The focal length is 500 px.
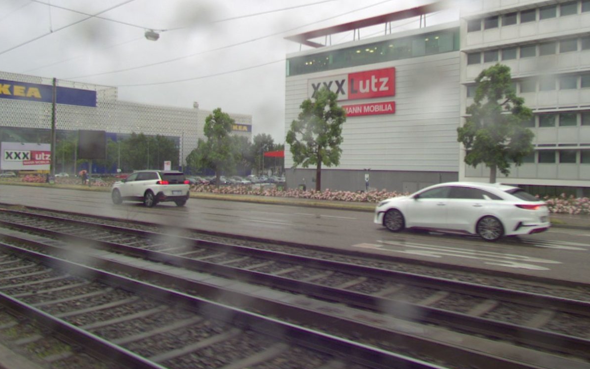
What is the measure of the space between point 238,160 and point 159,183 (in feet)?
66.3

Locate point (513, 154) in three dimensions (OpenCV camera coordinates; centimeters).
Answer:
(1000, -134, 2267)

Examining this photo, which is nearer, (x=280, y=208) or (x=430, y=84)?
(x=280, y=208)

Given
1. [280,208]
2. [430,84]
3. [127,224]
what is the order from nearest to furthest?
[127,224] < [280,208] < [430,84]

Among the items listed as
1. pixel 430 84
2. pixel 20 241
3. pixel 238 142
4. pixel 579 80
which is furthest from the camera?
pixel 430 84

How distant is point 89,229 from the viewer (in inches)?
549

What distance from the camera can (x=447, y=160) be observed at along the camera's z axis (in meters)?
72.1

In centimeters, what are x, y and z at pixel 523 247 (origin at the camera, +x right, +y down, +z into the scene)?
(526, 139, 1156)

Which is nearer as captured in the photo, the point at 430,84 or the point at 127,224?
the point at 127,224

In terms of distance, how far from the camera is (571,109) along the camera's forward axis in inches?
1767

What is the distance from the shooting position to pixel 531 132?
71.3 feet

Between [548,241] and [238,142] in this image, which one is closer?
[548,241]

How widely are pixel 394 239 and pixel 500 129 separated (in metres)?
12.4

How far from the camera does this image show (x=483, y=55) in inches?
2026

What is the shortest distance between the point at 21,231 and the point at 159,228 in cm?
360

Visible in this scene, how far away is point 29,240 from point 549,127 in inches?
1881

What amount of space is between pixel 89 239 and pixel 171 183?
29.9ft

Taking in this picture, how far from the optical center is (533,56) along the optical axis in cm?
4817

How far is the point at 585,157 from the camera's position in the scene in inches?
1792

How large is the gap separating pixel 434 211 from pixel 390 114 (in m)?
67.3

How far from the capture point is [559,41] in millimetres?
46718

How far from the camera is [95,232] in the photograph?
1325 centimetres

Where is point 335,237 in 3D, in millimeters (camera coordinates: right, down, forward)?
(1029, 1306, 12793)
